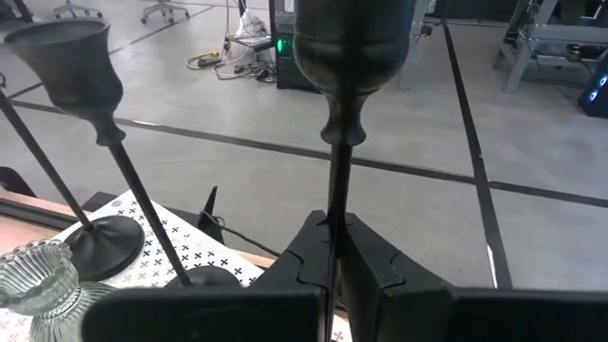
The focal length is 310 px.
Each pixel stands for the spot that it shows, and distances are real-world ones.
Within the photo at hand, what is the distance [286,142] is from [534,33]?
2432 mm

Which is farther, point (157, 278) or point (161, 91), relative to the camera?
point (161, 91)

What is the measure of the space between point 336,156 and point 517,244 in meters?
1.78

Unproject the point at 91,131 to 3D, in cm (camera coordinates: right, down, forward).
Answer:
(-154.5, -30.0, 223.3)

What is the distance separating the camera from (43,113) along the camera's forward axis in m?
2.43

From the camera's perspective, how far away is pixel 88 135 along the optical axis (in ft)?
7.21

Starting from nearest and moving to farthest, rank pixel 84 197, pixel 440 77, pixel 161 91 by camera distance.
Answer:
1. pixel 84 197
2. pixel 161 91
3. pixel 440 77

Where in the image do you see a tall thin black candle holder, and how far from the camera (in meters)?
(347, 57), 0.071 meters

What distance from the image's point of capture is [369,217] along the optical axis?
1.62 metres

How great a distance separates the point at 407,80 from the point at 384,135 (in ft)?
3.02

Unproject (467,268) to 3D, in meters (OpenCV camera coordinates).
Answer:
(0.739, 0.431, 1.390)

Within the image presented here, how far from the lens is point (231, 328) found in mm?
36

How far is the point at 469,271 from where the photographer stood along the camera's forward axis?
138.2cm

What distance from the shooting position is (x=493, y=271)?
138.1cm

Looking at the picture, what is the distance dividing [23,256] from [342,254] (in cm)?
18.2

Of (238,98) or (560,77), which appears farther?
(560,77)

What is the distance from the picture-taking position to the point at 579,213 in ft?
5.42

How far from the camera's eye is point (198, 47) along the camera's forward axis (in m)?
3.61
